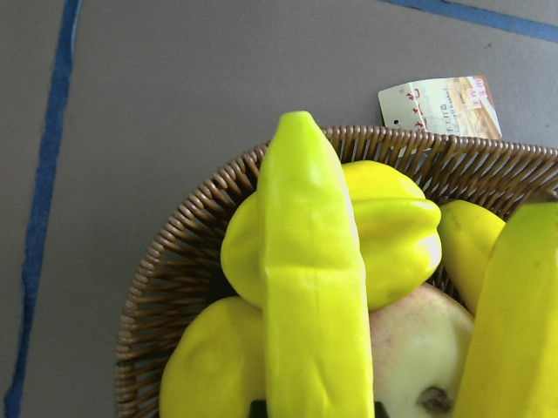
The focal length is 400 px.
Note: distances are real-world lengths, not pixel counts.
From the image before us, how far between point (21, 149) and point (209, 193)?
111 millimetres

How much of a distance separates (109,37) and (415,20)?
0.18 metres

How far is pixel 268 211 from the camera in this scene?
12.1 cm

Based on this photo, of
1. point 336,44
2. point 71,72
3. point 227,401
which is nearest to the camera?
point 227,401

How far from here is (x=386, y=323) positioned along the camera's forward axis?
0.17 meters

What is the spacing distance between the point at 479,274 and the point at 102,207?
0.19 m

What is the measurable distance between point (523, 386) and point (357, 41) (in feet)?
0.64

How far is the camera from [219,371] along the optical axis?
0.16 metres

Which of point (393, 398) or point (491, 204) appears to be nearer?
point (393, 398)

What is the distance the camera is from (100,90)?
0.22 m

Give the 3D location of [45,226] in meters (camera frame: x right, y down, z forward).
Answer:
(-0.125, 0.010, 0.214)

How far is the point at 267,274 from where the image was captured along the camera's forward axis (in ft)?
0.38

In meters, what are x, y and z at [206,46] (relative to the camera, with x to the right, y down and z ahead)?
(-0.041, -0.091, 0.226)

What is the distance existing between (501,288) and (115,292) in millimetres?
186

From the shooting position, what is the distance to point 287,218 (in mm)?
117

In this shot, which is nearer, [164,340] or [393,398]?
[393,398]

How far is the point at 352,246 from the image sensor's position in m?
0.12

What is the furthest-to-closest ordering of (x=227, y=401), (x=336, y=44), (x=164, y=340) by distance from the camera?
(x=336, y=44) → (x=164, y=340) → (x=227, y=401)

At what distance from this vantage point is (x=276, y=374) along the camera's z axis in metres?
0.11

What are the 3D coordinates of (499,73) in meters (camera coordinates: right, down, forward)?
(0.138, -0.085, 0.253)

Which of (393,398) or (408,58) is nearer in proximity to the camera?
(393,398)

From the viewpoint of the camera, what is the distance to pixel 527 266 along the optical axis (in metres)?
0.14

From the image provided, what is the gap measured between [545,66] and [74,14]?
285 millimetres
